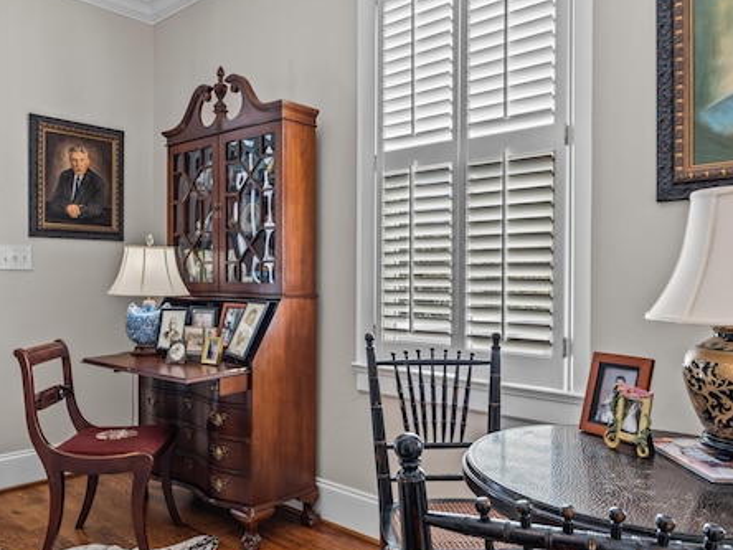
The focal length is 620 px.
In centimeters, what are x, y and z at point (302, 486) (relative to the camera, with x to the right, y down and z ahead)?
(-29, 95, 276)

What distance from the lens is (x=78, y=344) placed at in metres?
3.44

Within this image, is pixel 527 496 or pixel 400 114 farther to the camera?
pixel 400 114

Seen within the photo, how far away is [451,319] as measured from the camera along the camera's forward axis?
2434 millimetres

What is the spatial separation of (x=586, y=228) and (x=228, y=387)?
58.0 inches

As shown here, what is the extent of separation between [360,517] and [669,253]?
1.64 metres

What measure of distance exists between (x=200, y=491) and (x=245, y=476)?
0.96 ft

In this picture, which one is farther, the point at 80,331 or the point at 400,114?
the point at 80,331

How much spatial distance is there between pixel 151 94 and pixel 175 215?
3.78 feet

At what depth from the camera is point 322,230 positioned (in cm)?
288

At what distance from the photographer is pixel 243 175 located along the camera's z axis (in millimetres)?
2839

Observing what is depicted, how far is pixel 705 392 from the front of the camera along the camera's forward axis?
1.39 meters

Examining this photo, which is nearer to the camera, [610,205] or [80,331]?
[610,205]

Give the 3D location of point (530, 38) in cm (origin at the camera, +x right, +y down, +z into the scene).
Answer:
(57, -83, 224)

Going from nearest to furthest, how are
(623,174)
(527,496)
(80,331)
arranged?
1. (527,496)
2. (623,174)
3. (80,331)

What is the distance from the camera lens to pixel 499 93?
7.63 feet

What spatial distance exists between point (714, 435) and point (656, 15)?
1280mm

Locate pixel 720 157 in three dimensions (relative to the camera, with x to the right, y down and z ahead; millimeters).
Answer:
(998, -332, 1852)

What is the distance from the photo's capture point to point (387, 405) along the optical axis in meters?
2.64

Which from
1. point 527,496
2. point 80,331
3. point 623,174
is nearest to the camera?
point 527,496

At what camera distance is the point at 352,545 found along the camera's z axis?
2.59 m

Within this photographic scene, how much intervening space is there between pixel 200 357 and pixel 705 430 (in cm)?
196

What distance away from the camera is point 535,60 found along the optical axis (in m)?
2.23
